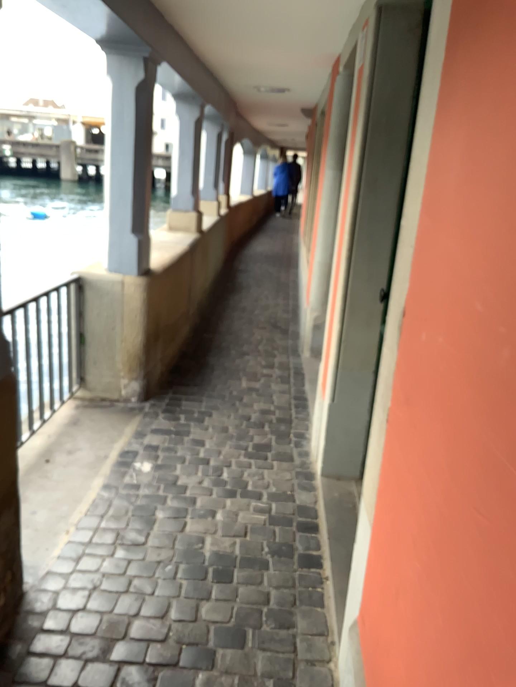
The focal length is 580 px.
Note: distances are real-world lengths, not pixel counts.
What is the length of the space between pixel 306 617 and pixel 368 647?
65 centimetres

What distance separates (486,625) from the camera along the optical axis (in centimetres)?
62

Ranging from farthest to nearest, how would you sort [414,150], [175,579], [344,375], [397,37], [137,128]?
[137,128], [344,375], [397,37], [175,579], [414,150]

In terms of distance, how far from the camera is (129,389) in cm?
336

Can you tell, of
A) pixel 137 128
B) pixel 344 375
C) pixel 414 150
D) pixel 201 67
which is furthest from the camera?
pixel 201 67

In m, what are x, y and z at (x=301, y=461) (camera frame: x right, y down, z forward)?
(0.21, 0.61, 2.81)

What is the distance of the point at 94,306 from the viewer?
322 centimetres

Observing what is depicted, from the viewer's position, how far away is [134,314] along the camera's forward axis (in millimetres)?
3221

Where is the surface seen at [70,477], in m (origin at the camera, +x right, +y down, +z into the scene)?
(-0.83, 0.63, 2.55)

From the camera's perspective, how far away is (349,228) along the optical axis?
2.32 meters

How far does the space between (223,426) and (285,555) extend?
111cm

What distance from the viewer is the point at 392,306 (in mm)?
1367

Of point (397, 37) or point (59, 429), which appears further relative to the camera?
point (59, 429)

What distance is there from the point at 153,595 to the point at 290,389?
1954 millimetres

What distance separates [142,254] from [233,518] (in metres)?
1.59

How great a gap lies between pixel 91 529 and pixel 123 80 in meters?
2.13

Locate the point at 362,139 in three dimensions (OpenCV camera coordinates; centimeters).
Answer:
(42, -78, 228)

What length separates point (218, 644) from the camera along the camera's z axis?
5.59 ft

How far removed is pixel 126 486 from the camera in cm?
251

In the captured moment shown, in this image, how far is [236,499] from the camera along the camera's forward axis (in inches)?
96.4

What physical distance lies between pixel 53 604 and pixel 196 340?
2.91 meters

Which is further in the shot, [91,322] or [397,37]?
[91,322]
